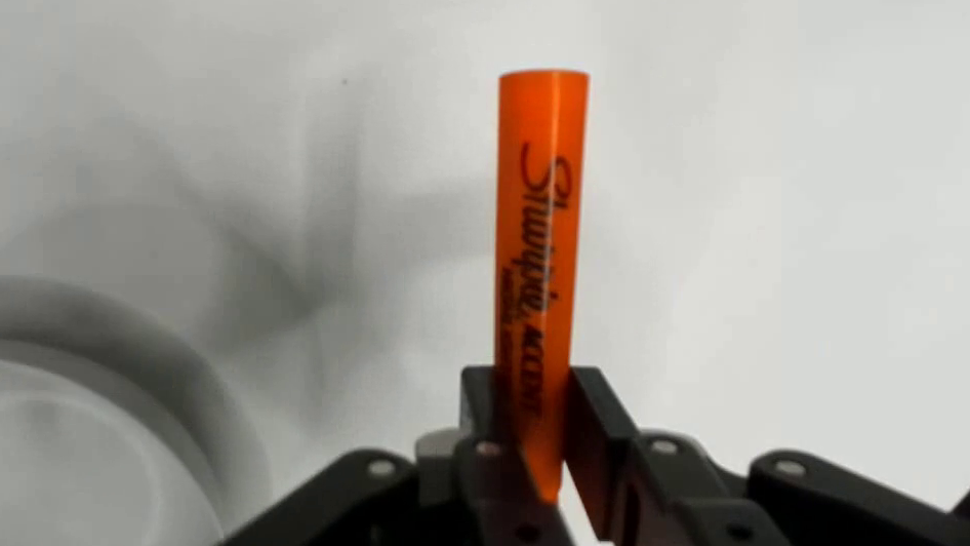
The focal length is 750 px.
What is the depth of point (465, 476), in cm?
12.0
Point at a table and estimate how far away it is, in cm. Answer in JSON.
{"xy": [809, 221], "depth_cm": 30.7}
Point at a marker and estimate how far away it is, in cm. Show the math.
Pixel: (539, 200)
Endpoints: (496, 286), (574, 287)
Apparent size = sqrt((574 - 496)^2 + (287 - 286)^2) = 78 px
Physical size: about 1.6 cm
Distance = focal length * physical size / apparent size = 750 * 1.6 / 78 = 15.4 cm
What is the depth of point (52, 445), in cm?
30.1
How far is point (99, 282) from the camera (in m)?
0.29
